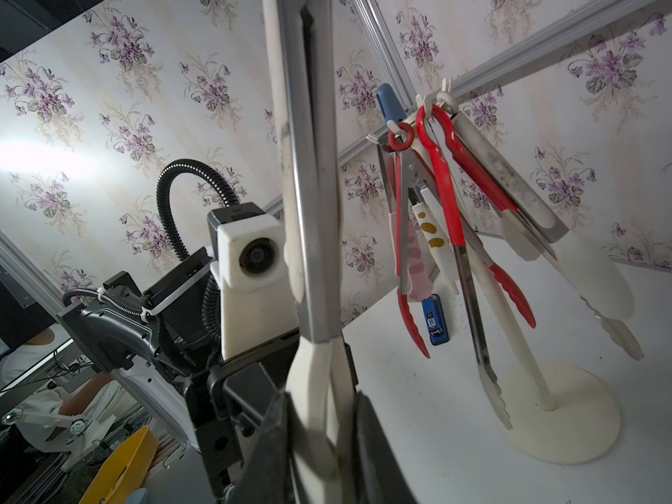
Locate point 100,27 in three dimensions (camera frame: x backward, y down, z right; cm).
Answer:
(-59.3, -46.2, -52.1)

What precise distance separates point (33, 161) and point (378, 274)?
90.3 centimetres

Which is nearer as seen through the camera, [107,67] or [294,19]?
[294,19]

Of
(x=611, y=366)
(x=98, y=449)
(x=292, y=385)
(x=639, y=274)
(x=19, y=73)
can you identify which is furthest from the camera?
(x=98, y=449)

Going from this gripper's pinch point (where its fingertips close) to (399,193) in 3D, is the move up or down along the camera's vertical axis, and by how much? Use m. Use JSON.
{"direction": "up", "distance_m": 0.104}

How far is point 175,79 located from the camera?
65.4 centimetres

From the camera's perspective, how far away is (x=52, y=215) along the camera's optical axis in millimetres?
636

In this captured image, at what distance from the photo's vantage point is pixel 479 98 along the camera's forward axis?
0.635 m

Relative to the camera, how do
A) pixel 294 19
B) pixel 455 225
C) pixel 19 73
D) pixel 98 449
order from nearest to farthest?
1. pixel 294 19
2. pixel 455 225
3. pixel 19 73
4. pixel 98 449

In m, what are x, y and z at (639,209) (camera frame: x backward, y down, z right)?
(-0.493, -0.065, 0.502)

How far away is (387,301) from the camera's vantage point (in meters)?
0.815

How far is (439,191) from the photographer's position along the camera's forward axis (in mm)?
269

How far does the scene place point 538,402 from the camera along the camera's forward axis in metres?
0.400

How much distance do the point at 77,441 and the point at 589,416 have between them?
1.569 m

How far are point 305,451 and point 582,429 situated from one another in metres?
0.442

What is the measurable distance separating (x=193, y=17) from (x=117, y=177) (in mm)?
394

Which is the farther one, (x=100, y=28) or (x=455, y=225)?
(x=100, y=28)

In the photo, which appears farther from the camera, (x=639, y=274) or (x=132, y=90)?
(x=132, y=90)

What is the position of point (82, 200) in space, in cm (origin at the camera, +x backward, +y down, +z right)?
(-64.7, -11.4, -61.1)

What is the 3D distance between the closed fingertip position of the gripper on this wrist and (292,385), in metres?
0.018

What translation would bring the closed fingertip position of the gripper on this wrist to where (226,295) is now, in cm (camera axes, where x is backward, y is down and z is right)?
(-5.8, -2.7, -5.7)

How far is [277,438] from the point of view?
0.241 feet

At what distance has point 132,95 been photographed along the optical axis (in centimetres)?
63.6

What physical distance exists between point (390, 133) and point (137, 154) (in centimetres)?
67.7

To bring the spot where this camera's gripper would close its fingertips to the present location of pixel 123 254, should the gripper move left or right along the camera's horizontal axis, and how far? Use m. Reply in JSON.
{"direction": "left", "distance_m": 0.540}

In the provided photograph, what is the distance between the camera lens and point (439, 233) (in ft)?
1.038

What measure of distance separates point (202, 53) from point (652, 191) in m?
0.909
